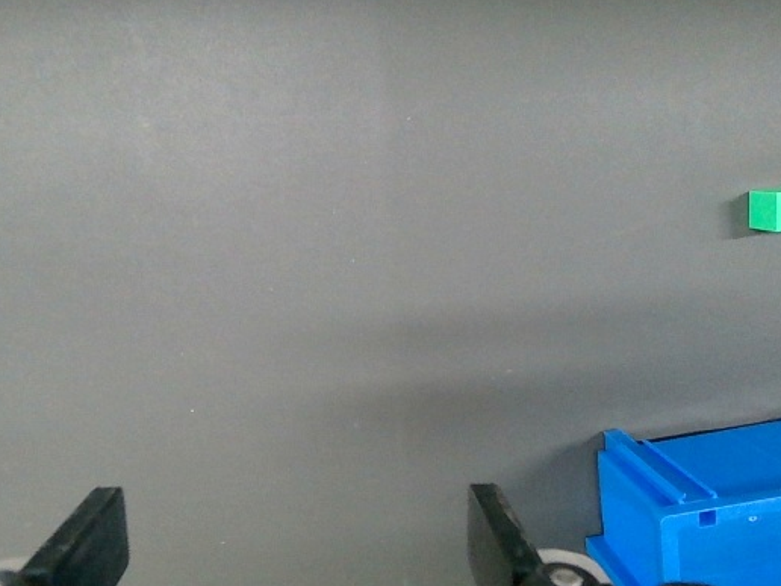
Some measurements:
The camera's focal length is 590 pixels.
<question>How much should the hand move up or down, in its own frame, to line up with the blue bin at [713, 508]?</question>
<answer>11.8 cm down</answer>
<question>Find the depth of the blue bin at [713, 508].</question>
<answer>44.3 cm</answer>
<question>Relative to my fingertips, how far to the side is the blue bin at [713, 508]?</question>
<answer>29.8 cm to the right</answer>
